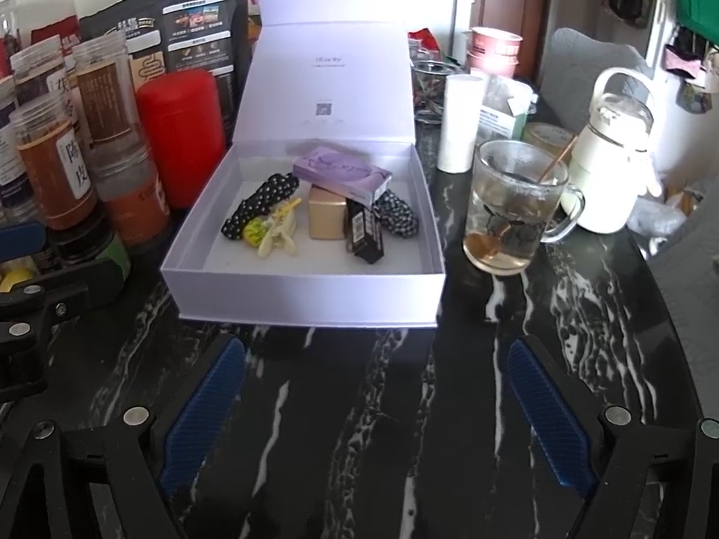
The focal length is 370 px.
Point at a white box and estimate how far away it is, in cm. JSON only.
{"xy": [330, 79], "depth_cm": 45.2}
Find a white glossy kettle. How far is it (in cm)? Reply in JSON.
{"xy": [610, 163], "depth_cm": 34.2}
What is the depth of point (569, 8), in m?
2.562
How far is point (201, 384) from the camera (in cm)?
8.3
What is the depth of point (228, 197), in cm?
40.4
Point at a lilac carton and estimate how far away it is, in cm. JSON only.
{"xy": [346, 174], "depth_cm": 35.4}
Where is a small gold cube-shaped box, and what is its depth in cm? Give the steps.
Location: (326, 207)
Endpoints: (326, 190), (326, 239)
Size in pixels = 239 - 190 = 49 px
Actual size: about 4.9 cm
Distance = focal length * actual size / size in pixels = 370 * 4.9 / 49 = 37.0 cm
